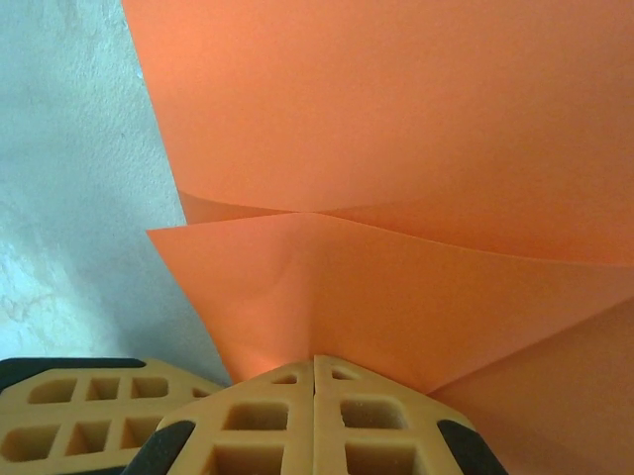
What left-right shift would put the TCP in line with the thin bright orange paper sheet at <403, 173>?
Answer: Right 0.014 metres
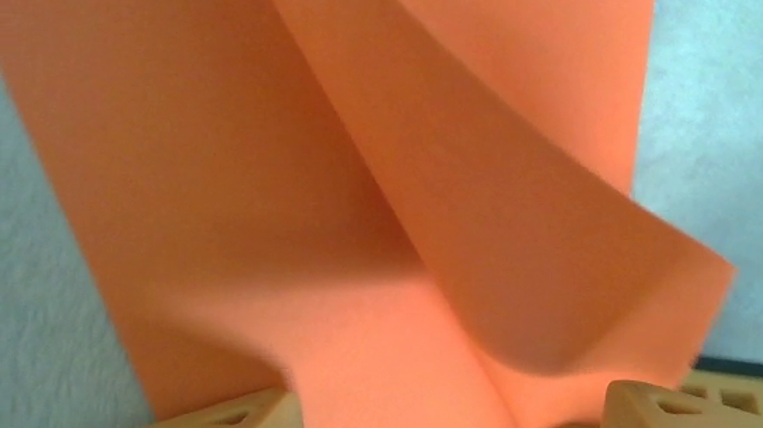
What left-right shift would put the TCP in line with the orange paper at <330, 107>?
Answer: Left 0.017 metres
